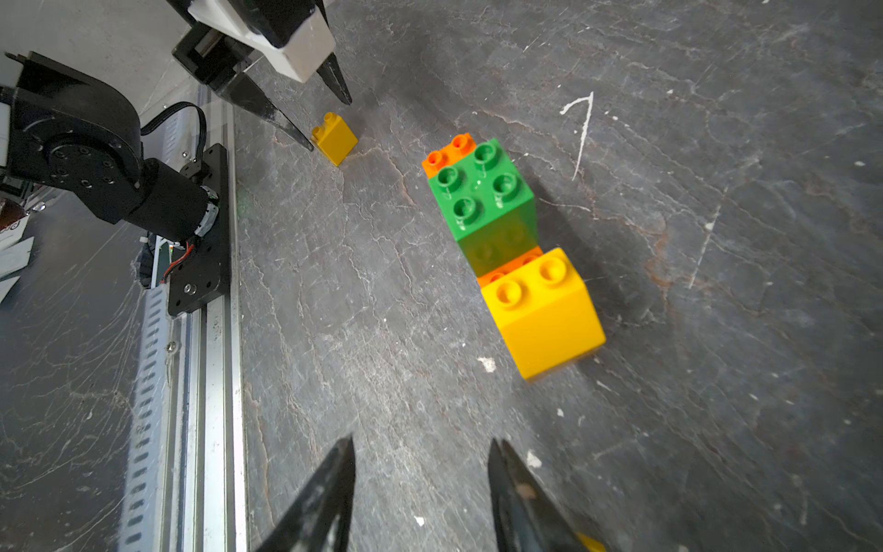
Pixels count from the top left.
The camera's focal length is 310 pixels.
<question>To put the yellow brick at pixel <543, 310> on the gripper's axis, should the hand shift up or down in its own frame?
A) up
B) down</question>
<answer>A</answer>
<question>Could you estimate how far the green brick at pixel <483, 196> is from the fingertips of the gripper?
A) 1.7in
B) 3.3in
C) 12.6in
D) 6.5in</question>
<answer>B</answer>
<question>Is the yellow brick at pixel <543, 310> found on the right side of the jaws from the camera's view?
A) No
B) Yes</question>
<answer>B</answer>
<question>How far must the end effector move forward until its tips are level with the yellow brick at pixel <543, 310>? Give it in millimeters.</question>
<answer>29mm</answer>
